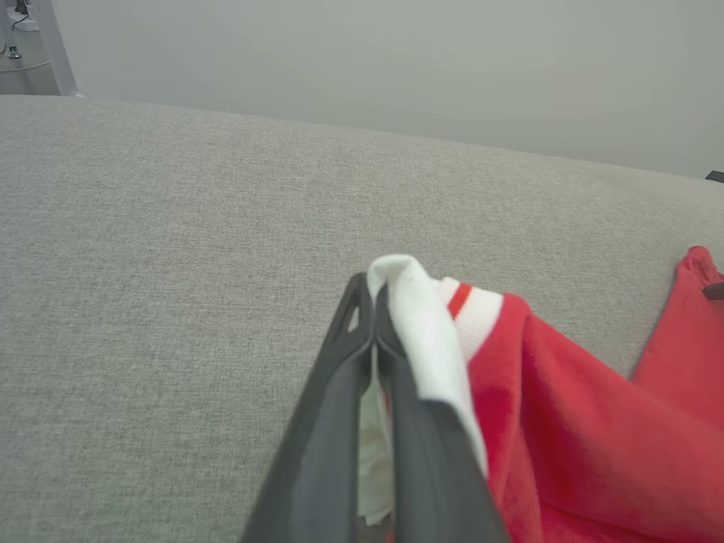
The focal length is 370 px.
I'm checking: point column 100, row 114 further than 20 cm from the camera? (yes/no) Yes
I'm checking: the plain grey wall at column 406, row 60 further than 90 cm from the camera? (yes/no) No
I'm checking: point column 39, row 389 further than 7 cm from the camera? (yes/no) Yes
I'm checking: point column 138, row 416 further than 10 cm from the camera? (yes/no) Yes
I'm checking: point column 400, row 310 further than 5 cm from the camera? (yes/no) Yes
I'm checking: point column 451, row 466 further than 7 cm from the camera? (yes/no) No
